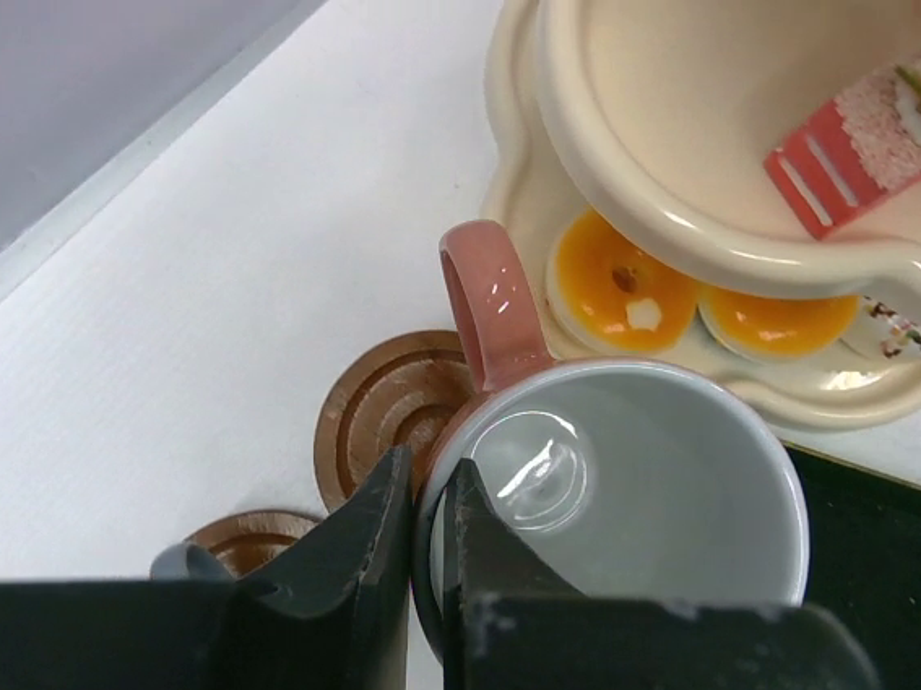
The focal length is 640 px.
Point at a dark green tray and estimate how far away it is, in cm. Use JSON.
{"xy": [890, 543], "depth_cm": 29.9}
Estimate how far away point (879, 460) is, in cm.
30.8
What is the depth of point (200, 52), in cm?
30.1
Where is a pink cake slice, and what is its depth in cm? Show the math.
Position in the image: (887, 130)
Endpoints: (861, 78), (920, 179)
Apparent span = √((920 − 861)² + (179 − 78)²) = 117 px
Physical span ≈ 2.7 cm
Depth = focal length × physical span ÷ apparent span = 640 × 2.7 ÷ 117 = 14.8 cm
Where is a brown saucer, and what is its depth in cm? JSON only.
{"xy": [400, 393], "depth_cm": 28.5}
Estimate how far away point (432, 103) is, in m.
0.312
